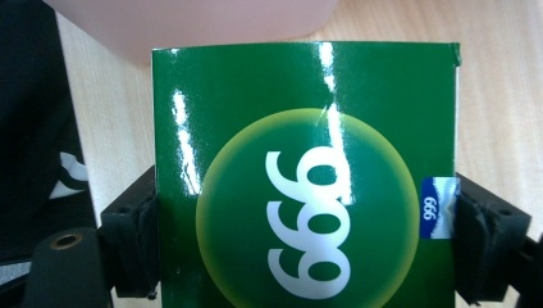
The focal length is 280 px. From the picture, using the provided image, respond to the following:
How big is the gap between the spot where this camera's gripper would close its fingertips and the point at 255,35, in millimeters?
109

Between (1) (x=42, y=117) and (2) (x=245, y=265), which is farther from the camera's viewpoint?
(1) (x=42, y=117)

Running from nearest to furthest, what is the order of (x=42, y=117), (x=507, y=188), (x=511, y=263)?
(x=511, y=263) → (x=507, y=188) → (x=42, y=117)

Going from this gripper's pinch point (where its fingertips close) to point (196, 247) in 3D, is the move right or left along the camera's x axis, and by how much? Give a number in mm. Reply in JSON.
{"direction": "left", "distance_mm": 28}

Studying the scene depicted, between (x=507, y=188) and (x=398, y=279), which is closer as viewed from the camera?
(x=398, y=279)

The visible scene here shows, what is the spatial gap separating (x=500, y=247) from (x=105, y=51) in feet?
0.739

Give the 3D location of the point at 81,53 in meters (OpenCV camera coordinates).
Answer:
(-0.128, -0.068, 0.187)

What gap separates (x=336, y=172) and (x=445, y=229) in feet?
0.107

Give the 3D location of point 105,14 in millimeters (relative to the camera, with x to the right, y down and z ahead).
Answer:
(-76, -63, 126)

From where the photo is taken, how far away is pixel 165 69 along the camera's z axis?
0.227 ft

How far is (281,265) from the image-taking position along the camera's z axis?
7.1cm

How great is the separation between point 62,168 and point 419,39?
346 mm

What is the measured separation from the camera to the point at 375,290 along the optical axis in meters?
0.072

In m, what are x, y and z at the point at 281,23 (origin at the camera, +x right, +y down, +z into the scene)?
(0.006, -0.079, 0.169)

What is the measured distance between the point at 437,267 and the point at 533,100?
0.696ft

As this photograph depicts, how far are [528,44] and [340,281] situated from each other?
24.7 centimetres

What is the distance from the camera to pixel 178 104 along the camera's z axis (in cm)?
7.0

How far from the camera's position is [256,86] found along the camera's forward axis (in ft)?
0.226

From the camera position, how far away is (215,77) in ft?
0.226

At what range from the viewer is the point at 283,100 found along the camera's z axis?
0.226 feet

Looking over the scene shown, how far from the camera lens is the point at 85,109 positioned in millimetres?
186

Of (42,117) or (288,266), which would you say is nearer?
(288,266)

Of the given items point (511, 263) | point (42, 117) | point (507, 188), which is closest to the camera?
point (511, 263)

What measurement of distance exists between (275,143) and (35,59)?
0.750ft

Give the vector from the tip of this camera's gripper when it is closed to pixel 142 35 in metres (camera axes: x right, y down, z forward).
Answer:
(-0.078, -0.071, 0.038)

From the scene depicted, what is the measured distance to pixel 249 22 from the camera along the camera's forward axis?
161 mm

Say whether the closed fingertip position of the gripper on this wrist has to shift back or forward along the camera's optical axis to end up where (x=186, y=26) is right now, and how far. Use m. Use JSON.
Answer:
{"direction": "forward", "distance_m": 0.037}
